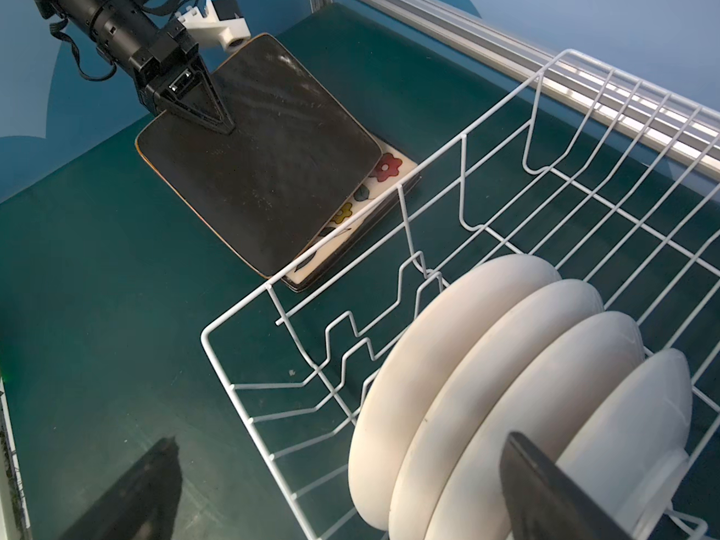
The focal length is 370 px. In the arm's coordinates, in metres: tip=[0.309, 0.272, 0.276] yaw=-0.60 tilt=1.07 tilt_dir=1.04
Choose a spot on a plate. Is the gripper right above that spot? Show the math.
Plate: pixel (451, 324)
Where the gripper would land: (360, 491)
Gap right in the picture ≈ 0.052 m
Gap up in the picture ≈ 0.066 m
Picture right, in the arm's axes = (cos(yaw), sin(yaw)) = (cos(-0.60), sin(-0.60)) = (0.825, -0.565)
Picture up, in the arm's axes = (-sin(yaw), cos(yaw)) = (0.565, 0.825)
Move = gap right × picture right + gap up × picture up = 0.052 × (0.825, -0.565) + 0.066 × (0.565, 0.825) = (0.080, 0.025) m
Goal = tip + move = (0.309, 0.272) + (0.080, 0.025) = (0.389, 0.297) m
Length of the move = √(0.080² + 0.025²) = 0.084 m
Lined up (within 0.02 m)? 0.084 ≥ 0.02, so no
